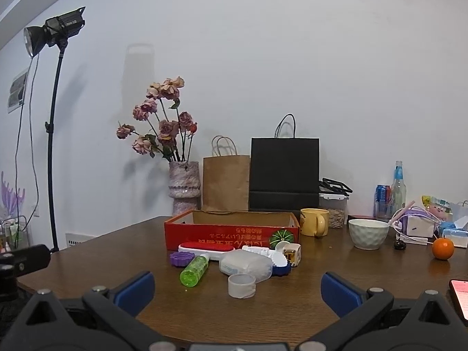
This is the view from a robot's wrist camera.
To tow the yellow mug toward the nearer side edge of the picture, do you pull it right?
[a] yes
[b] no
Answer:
[a] yes
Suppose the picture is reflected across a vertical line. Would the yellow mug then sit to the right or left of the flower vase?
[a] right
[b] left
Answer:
[b] left
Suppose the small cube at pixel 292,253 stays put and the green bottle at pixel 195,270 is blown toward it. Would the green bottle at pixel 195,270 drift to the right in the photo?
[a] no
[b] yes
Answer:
[b] yes
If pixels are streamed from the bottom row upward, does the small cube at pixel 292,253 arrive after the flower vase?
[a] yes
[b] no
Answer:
[b] no
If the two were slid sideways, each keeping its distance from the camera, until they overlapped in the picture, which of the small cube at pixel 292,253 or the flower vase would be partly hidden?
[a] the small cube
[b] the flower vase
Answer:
[b] the flower vase
